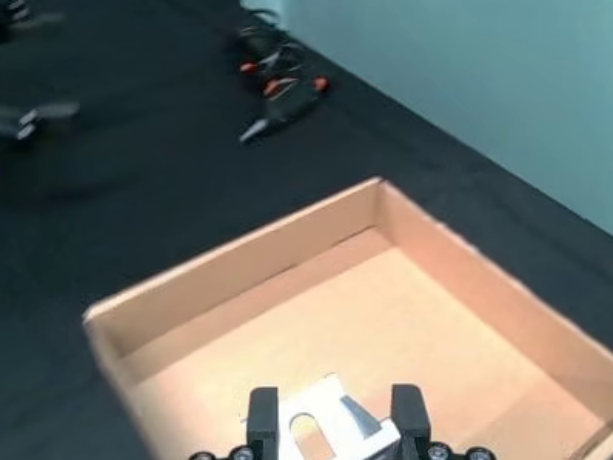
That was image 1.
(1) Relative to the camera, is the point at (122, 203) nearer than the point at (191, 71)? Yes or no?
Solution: yes
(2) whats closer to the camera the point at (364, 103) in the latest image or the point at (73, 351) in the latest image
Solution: the point at (73, 351) in the latest image
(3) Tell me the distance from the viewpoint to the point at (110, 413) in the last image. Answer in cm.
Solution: 31.0 centimetres
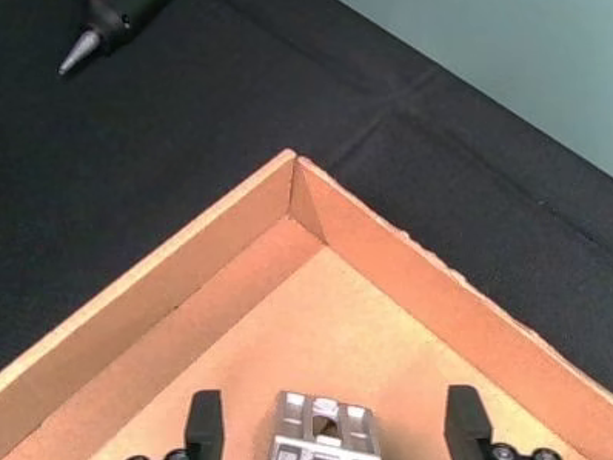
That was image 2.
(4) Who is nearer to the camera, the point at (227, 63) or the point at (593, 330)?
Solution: the point at (593, 330)
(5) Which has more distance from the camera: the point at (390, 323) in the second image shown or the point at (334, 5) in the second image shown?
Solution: the point at (334, 5) in the second image shown
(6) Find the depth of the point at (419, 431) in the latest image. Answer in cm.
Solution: 22.8 centimetres
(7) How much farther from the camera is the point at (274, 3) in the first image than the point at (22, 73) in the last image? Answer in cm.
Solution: 82.7 centimetres
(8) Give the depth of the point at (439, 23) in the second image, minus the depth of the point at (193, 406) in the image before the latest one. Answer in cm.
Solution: 34.4 centimetres
